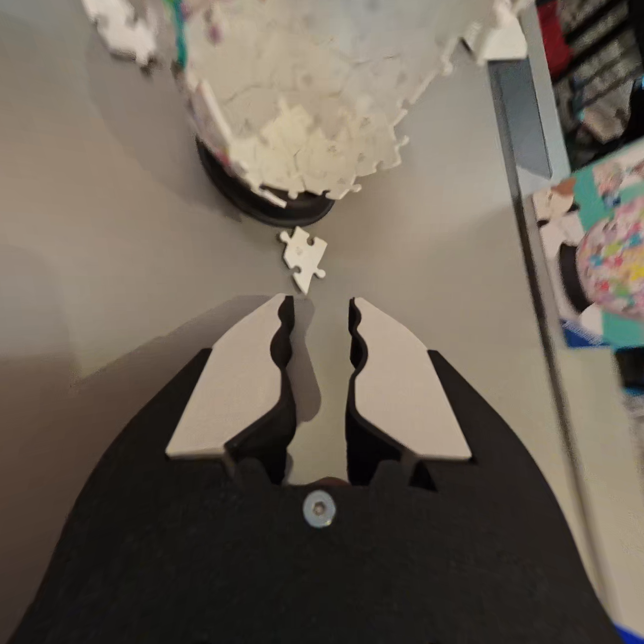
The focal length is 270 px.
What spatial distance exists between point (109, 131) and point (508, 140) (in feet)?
1.31

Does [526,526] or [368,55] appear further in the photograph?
[368,55]

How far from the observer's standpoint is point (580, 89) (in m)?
2.42

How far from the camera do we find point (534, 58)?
39.3 centimetres

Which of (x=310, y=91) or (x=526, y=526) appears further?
(x=310, y=91)

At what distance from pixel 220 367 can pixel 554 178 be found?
49.4cm

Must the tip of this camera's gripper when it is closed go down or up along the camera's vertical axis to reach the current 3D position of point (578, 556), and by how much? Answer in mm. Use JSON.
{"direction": "down", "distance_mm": 51}

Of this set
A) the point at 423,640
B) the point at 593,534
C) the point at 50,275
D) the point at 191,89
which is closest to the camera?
the point at 423,640

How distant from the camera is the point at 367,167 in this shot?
0.548 ft

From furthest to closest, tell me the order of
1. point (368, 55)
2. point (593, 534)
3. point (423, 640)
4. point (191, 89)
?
point (593, 534) > point (368, 55) > point (191, 89) > point (423, 640)

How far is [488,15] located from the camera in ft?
0.35

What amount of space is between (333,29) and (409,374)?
0.628ft

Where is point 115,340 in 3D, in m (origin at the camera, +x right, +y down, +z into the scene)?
(-0.092, 0.008, 0.121)

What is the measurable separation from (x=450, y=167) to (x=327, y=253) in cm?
17.7

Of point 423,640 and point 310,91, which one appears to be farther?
point 310,91

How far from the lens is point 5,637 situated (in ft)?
0.31

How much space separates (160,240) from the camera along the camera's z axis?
0.14m

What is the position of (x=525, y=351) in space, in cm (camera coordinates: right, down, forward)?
(20.6, 3.0, 27.3)

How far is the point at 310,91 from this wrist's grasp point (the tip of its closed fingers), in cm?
13.4

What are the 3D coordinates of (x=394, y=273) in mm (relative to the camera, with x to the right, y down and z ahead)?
(55, -37, 206)

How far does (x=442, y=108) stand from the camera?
0.877ft

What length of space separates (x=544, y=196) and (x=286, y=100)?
1.053ft

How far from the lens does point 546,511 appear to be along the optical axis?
0.05m

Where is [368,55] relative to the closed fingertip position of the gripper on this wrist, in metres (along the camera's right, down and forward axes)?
(0.027, -0.141, 0.011)

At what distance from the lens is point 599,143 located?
2.06m

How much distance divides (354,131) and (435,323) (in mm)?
148

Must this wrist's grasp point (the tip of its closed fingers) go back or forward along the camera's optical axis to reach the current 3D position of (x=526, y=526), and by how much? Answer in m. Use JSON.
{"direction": "back", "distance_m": 0.092}
